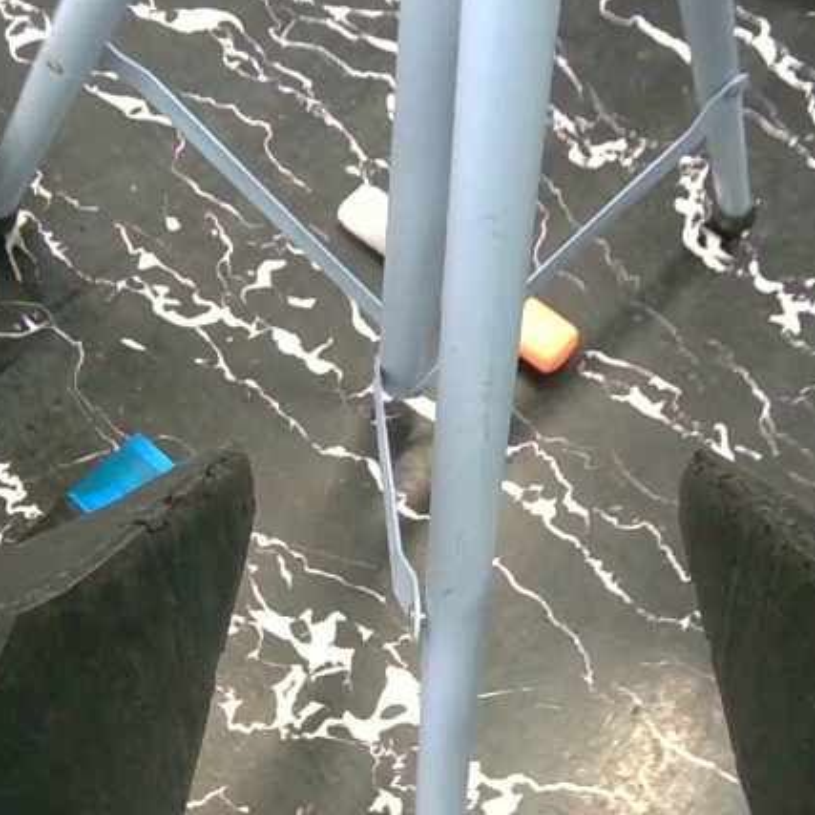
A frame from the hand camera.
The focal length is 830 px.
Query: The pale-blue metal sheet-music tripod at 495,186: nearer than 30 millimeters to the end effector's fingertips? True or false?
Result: False
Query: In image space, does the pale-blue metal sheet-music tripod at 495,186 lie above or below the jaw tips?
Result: Above
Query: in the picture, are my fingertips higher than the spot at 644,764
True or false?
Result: True
